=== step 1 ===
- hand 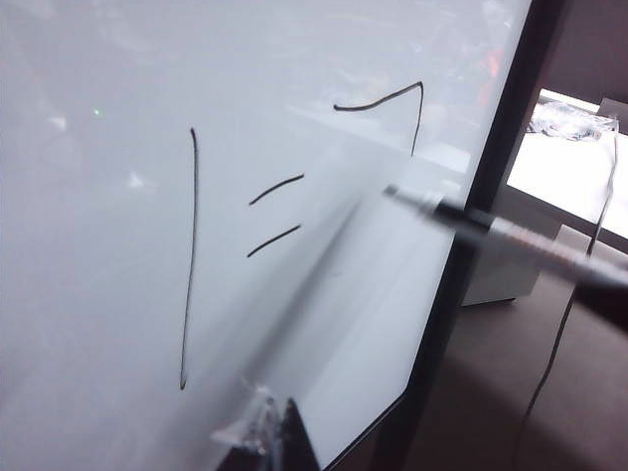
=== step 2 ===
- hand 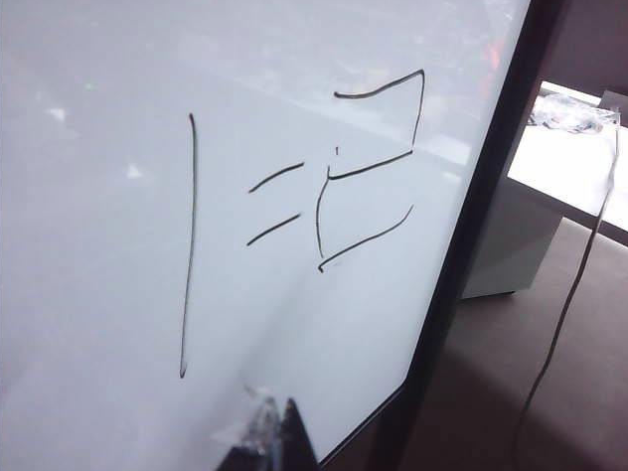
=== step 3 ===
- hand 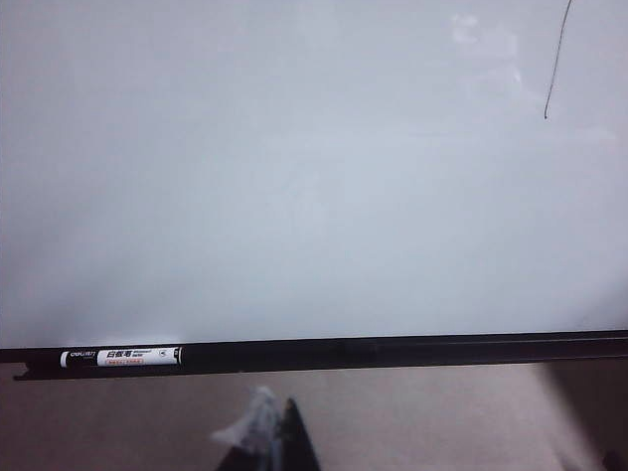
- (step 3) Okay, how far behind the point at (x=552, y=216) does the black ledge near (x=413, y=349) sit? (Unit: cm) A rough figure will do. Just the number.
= 6
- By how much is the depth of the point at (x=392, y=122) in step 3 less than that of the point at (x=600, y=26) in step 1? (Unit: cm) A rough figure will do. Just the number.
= 89
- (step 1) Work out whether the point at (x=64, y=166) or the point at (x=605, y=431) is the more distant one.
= point at (x=605, y=431)
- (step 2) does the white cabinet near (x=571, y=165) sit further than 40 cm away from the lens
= Yes.
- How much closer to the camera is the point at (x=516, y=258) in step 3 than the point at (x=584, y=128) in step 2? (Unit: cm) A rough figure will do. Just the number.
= 68
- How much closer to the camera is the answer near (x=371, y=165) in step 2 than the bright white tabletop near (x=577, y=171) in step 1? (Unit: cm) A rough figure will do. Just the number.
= 67
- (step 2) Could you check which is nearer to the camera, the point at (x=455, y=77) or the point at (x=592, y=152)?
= point at (x=455, y=77)
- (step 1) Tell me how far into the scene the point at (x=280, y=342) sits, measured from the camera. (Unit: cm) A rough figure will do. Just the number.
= 27
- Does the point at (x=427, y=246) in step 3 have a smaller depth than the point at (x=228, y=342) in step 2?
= No.
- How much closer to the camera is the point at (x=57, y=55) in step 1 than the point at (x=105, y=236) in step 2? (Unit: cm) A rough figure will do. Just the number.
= 4
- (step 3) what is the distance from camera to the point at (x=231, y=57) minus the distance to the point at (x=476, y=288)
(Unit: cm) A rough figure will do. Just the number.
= -9
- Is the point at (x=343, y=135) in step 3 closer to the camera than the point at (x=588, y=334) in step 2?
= Yes.
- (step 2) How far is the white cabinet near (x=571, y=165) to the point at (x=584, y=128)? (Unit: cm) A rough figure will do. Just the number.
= 26
